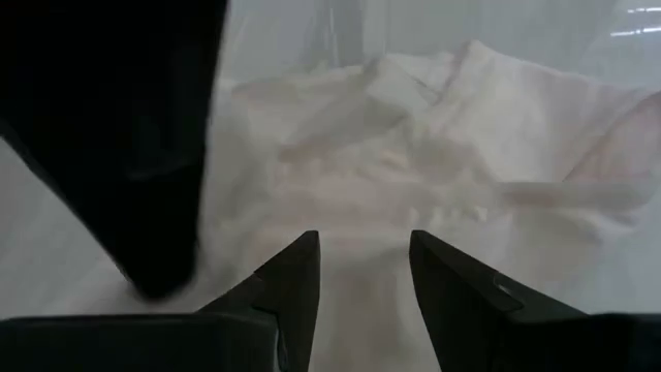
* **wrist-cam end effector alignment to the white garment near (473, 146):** right: 4.5cm, then up: 2.6cm
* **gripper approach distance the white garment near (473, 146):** 3.4cm
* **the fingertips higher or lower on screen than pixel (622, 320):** higher
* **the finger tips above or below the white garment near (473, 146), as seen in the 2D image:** below
